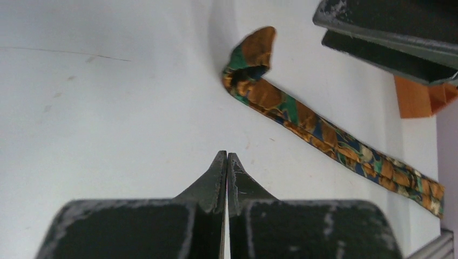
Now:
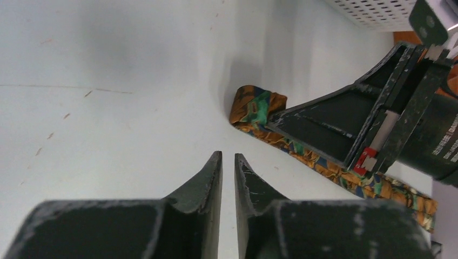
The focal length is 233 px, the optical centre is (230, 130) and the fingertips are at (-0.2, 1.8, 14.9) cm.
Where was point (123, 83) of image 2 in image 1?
[121, 51]
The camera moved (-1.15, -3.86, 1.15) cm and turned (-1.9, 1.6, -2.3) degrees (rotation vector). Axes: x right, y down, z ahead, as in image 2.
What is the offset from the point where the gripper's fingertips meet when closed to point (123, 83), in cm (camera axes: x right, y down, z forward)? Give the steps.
Same point in image 1: (121, 51)
Lens distortion: small
With the camera's turn undone = (121, 51) rotated by (1.9, -1.6, 2.3) degrees = (115, 37)
Parallax in y = 37 - 83 = -46 px
Pixels from centre = 37 - 130 = -93 px
Depth = (focal length * move down - pixels from centre * move ahead) / parallax = (233 * (-3.86) - (-93) * 1.15) / (-46) = (-899.38 - (-106.95)) / (-46) = -792.43 / (-46) = 17.2 cm
Right of the camera = (x - centre x) * depth / focal length = (123 - 230) * 17.2 / 233 = -7.9 cm
Down from the camera = (y - centre y) * depth / focal length = (83 - 130) * 17.2 / 233 = -3.5 cm
Offset = (right, down, depth) - fingertips = (-7.9, -3.5, 17.2) - (-0.2, 1.8, 14.9) = (-7.7, -5.3, 2.3) cm
Between the fingers? no
